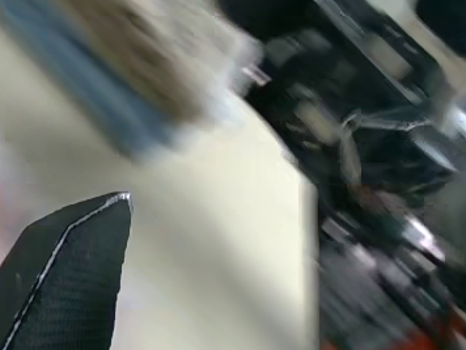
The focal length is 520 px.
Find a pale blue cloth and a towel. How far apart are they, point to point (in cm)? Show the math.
Pale blue cloth: at (132, 123), depth ≈ 33.3 cm
Towel: at (153, 25), depth ≈ 33.3 cm
Difference in the image plane ≈ 6.5 cm
Depth difference = 33.3 - 33.3 = 0.0 cm
Total distance = √(difference in the image plane² + depth difference²) = √(6.5² + 0.0²) = 6.5 cm
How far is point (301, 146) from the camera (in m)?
0.221
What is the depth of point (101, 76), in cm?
33.3
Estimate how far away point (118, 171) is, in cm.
31.1
